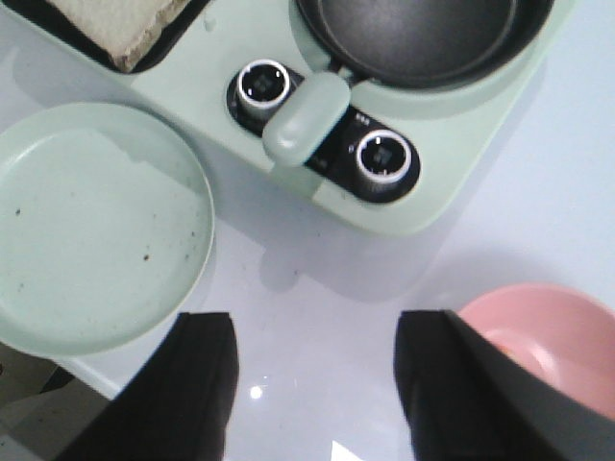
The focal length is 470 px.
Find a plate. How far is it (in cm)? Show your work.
Pixel: (87, 231)
Opposite edges: (107, 104), (107, 350)
Size in the image = 350 − 104 = 246 px
Actual size ≈ 17.5 cm
Distance = focal length × actual size / size in the image = 470 × 17.5 / 246 = 33.4 cm
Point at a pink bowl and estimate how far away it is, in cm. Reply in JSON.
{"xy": [548, 336], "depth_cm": 31.4}
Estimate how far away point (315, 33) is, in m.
0.297
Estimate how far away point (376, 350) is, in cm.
33.4
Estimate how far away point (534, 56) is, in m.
0.311
